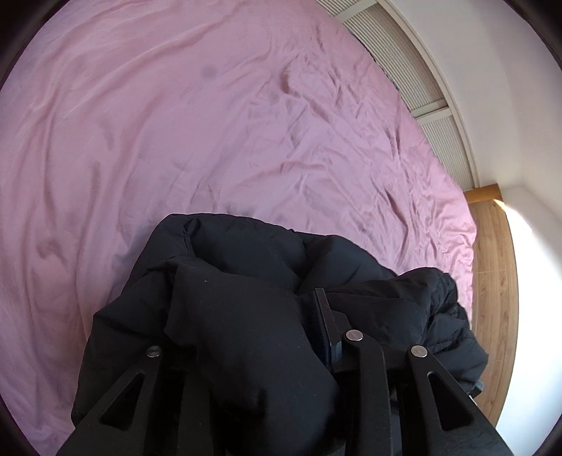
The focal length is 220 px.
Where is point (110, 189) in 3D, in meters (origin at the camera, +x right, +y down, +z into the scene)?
(-0.124, -0.036, 0.113)

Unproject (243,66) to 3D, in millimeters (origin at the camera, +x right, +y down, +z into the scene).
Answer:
(-55, -220, 207)

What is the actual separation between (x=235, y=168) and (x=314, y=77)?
0.288m

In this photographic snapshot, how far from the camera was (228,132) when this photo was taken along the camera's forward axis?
0.615 ft

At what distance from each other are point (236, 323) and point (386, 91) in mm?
864

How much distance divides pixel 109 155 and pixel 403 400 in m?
0.214

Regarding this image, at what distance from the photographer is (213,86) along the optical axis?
0.177 m

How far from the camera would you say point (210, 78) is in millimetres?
175

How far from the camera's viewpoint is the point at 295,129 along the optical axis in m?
0.257

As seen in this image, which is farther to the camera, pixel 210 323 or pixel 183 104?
pixel 183 104

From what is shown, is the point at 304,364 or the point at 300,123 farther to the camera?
the point at 300,123

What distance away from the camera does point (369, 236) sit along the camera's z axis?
0.364 meters

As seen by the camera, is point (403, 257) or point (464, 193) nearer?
point (403, 257)

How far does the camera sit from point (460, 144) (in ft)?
2.993

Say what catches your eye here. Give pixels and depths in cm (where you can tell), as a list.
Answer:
- pink duvet (176, 123): 15.1 cm
- black puffer jacket (267, 315)

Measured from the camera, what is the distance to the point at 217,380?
2.20 inches

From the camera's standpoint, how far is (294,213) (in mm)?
251

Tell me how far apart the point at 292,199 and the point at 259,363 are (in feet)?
0.686
